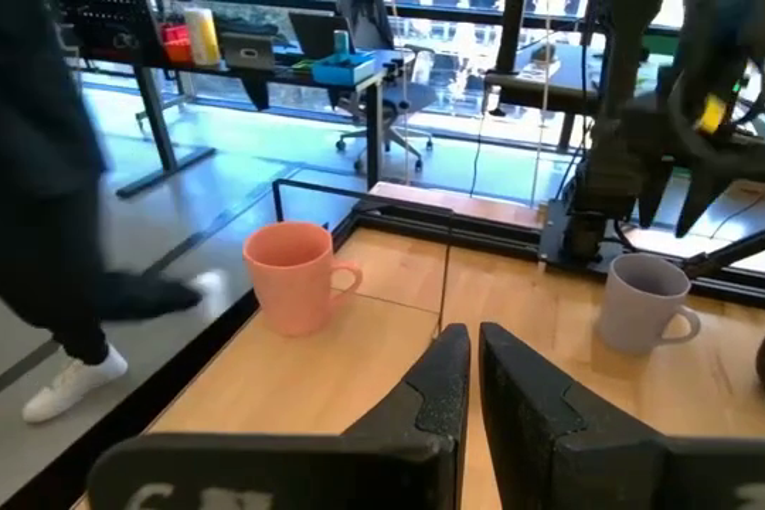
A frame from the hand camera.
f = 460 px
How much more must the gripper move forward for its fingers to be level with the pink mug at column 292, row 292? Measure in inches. about 13.0 in
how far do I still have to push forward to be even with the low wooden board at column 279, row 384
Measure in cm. about 28.2 cm
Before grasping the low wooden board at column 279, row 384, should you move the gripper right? no
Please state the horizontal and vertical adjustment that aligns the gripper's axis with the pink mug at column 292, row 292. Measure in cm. 14.9 cm left, 13.5 cm down
